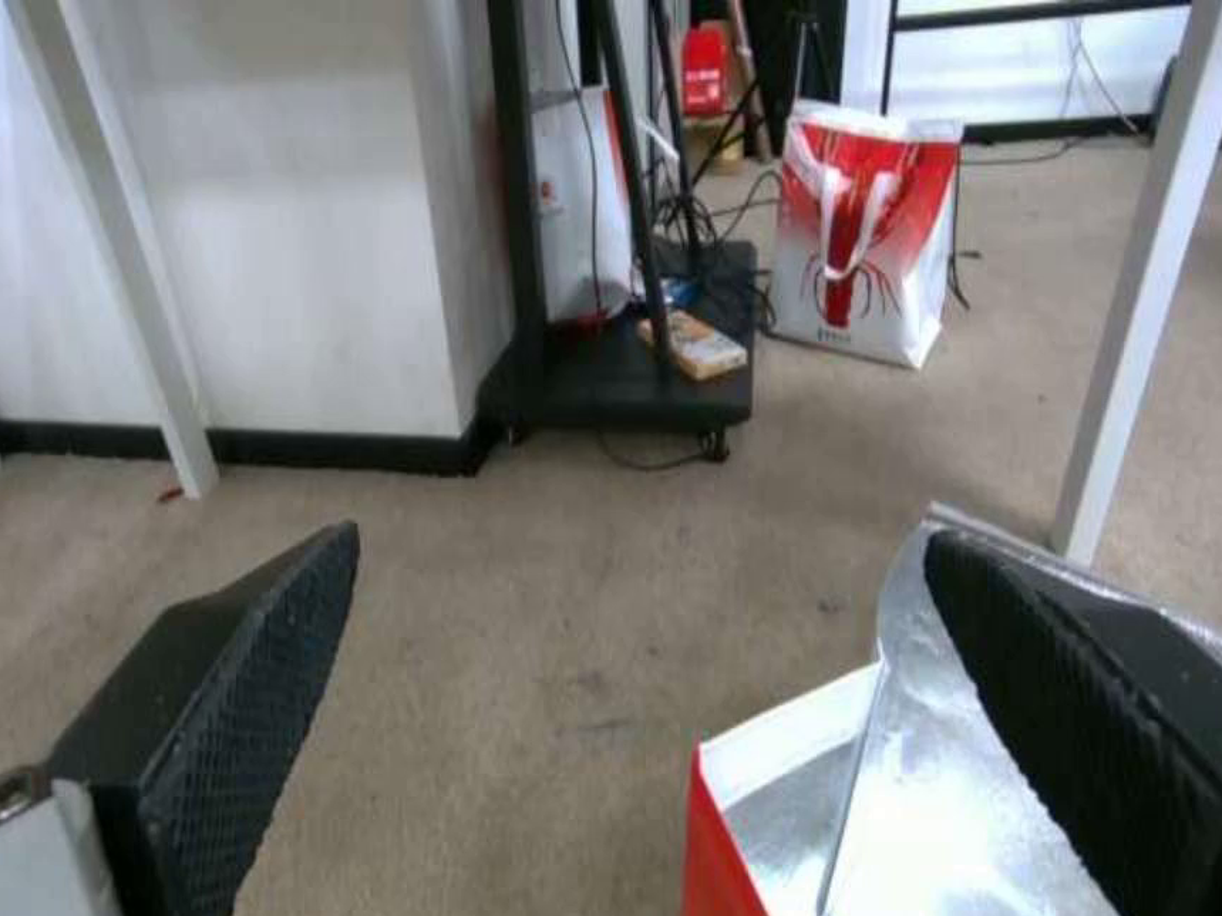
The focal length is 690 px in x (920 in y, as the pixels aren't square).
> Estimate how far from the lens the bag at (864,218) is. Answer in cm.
About 112.0 centimetres from the camera.
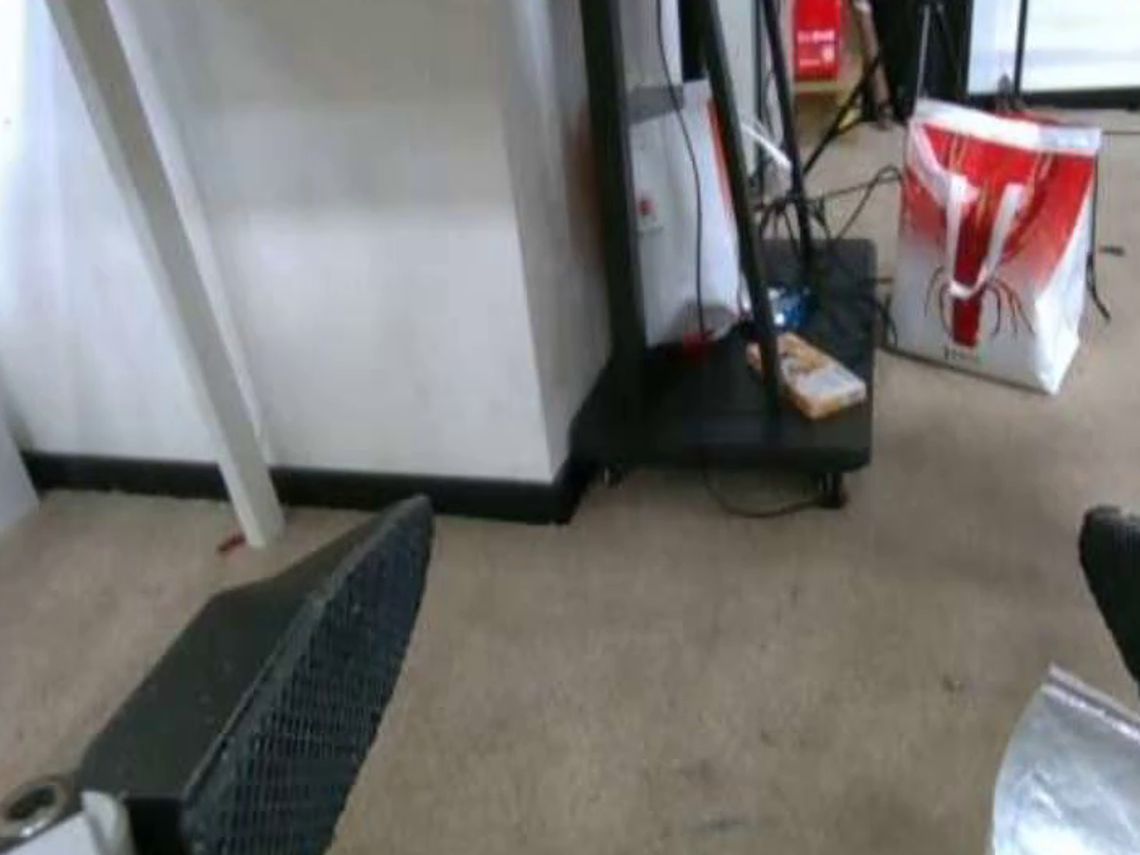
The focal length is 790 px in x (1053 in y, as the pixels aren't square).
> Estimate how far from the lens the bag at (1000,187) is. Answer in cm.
About 115.8 centimetres from the camera.
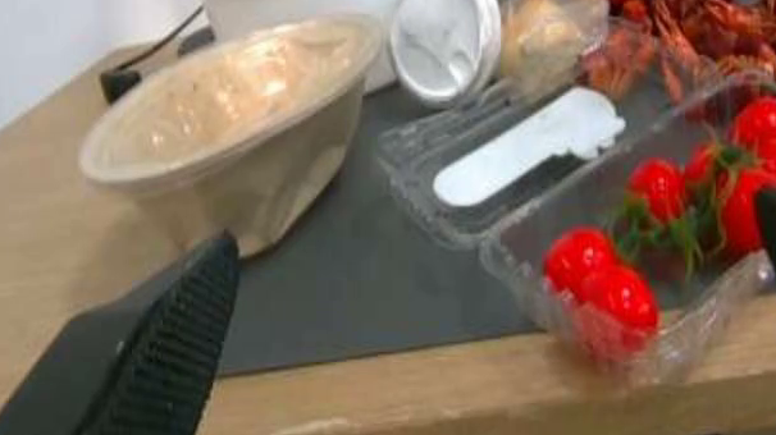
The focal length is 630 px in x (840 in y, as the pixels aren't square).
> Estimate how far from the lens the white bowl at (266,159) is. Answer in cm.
About 29.8 centimetres from the camera.
